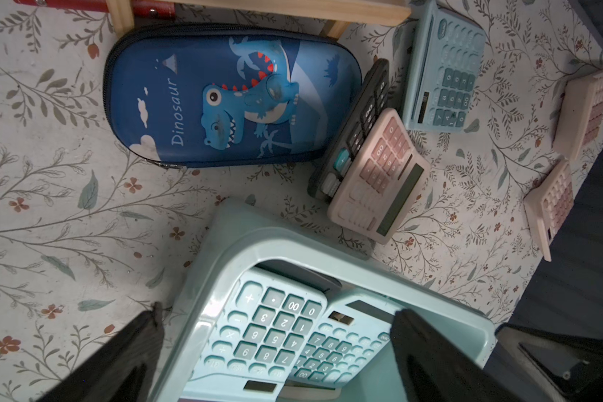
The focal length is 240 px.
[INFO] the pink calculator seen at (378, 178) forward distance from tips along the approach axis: 17.7 centimeters.
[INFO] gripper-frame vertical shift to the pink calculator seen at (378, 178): Down 2.7 centimeters.
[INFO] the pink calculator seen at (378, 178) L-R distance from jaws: Right 11.4 centimeters.
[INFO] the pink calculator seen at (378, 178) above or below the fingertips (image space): Above.
